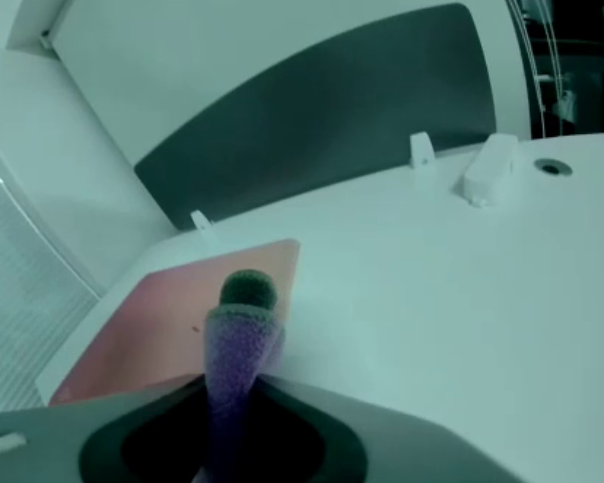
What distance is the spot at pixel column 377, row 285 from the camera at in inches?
approximately 9.9 inches

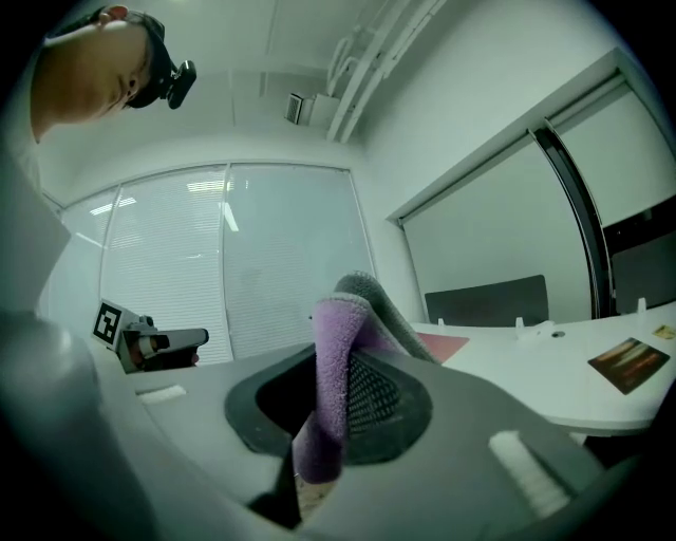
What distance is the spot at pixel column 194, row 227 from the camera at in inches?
approximately 39.3 inches

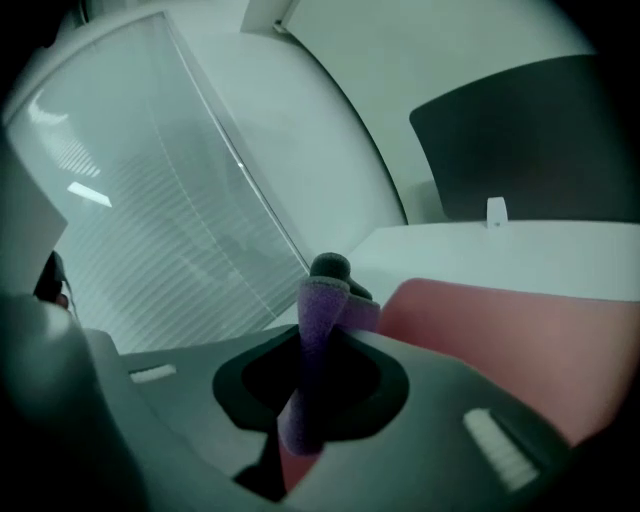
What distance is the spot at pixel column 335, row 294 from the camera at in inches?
approximately 3.6 inches

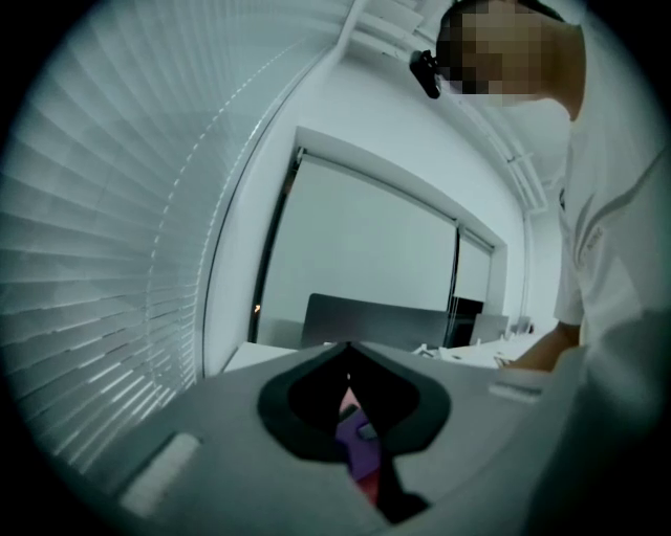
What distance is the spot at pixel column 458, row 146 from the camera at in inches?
approximately 43.1 inches

